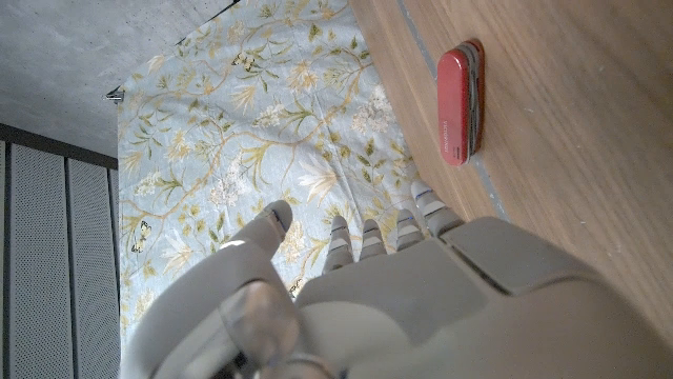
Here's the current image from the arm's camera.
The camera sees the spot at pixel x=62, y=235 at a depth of 1065 millimetres.
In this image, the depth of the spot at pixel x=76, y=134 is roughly 1193 millimetres.
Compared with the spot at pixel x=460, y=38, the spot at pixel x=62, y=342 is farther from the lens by 721 millimetres.
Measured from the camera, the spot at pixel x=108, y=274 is 1139 millimetres away.
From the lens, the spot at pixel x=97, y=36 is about 883 millimetres away.
